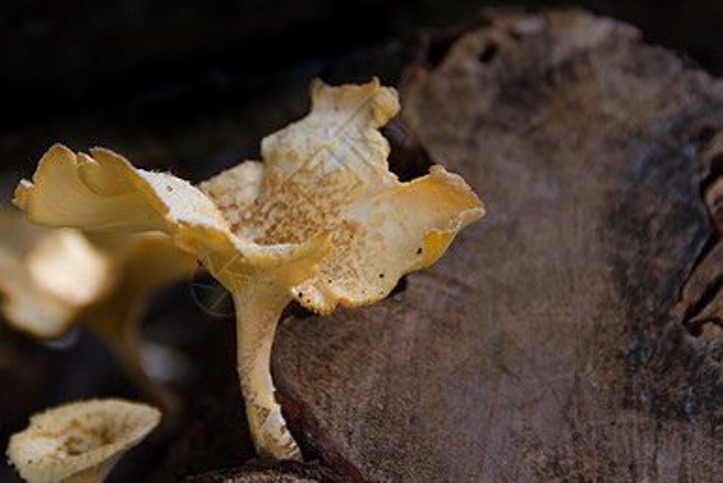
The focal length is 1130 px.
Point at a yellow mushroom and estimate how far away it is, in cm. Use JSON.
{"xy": [278, 222], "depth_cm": 16.8}
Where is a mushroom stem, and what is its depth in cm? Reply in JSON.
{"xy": [260, 371], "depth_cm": 16.6}
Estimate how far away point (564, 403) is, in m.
0.177
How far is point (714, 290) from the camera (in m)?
0.184
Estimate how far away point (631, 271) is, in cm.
18.8
